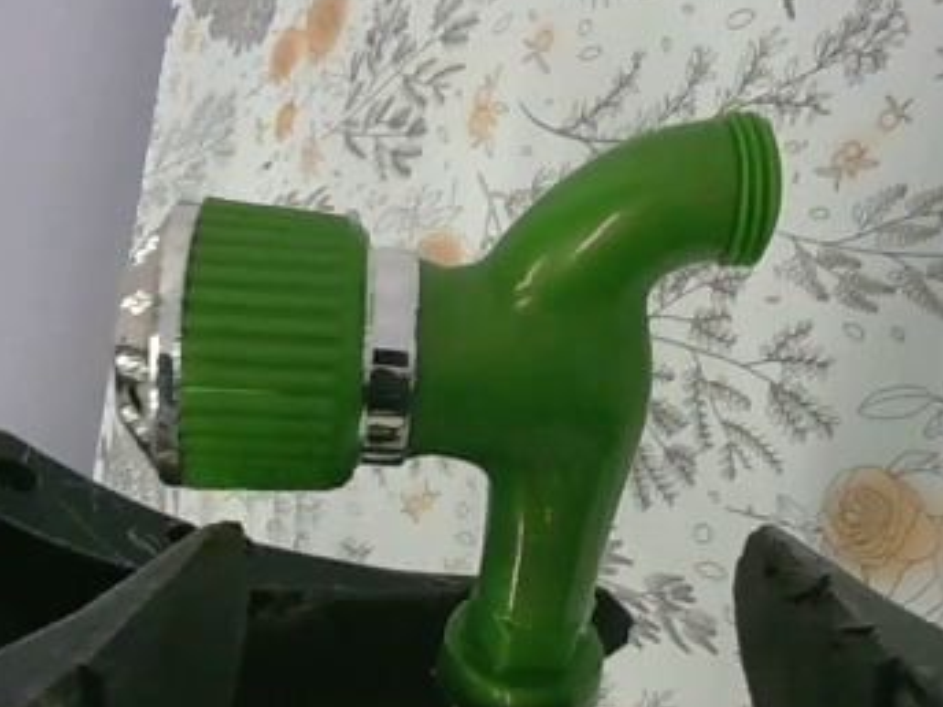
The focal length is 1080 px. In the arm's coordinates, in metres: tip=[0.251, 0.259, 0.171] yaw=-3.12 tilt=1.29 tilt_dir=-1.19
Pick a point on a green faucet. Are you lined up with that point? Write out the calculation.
Green faucet: pixel (294, 354)
Spot straight below the gripper: (541, 559)
Offset right in the image: about 0.008 m, after correcting for the viewing angle (in raw pixels, the point is left of the landing spot)
Offset up in the image: about 0.020 m
Image right, in the arm's axes = (cos(yaw), sin(yaw)) = (cos(-3.12), sin(-3.12)) = (-1.000, -0.022)
Image up, in the arm's axes = (-sin(yaw), cos(yaw)) = (0.022, -1.000)
Move = offset right * image right + offset up * image up = 0.008 * (-1.000, -0.022) + 0.020 * (0.022, -1.000) = (-0.008, -0.020) m
Goal = tip + move = (0.251, 0.259) + (-0.008, -0.020) = (0.243, 0.239) m
Length of the move = sqrt((-0.008)^2 + (-0.020)^2) = 0.022 m
Lined up (within 0.02 m)? 0.022 >= 0.02, so no
